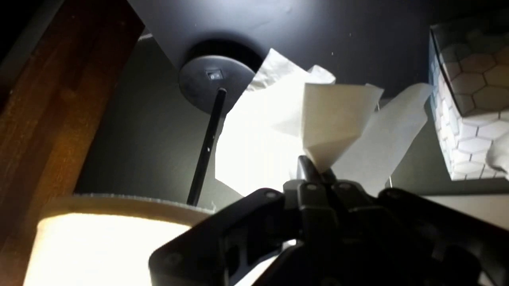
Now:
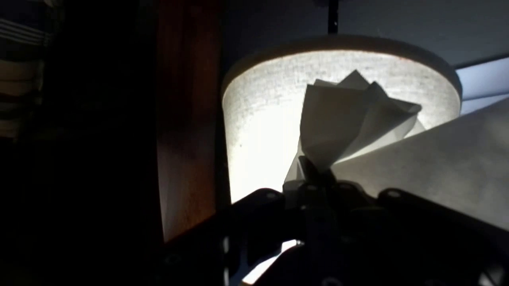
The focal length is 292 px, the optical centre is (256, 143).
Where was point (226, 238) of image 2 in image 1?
on the gripper
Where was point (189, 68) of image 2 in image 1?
[39, 160]
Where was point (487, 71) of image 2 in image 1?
hidden
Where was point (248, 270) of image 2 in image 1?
on the gripper
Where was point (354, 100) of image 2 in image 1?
moved
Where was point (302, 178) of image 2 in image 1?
on the gripper
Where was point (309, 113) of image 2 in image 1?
moved
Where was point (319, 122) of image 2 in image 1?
moved
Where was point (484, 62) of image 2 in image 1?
hidden
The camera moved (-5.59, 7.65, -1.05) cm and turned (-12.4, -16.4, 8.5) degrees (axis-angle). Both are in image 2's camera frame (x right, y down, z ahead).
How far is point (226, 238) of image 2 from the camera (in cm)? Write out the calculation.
In image 1: it moves with the camera, so can't triangulate
Estimated depth ≈ 9.5 cm
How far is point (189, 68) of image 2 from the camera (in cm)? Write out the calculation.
In image 1: (39, 160)
Lens distortion: small
Without the rotation = (39, 160) rotated by (12.4, 16.4, -8.5) degrees = (148, 120)
Disparity in y = 120 - 68 = 52 px
Pixels from centre = 120 - 143 = -23 px
Depth = (focal length × move down - pixels from centre × move ahead) / disparity = (292 × 7.65 - (-23) × (-1.05)) / 52 = (2233.8 - 24.15) / 52 = 2209.65 / 52 = 42.5 cm
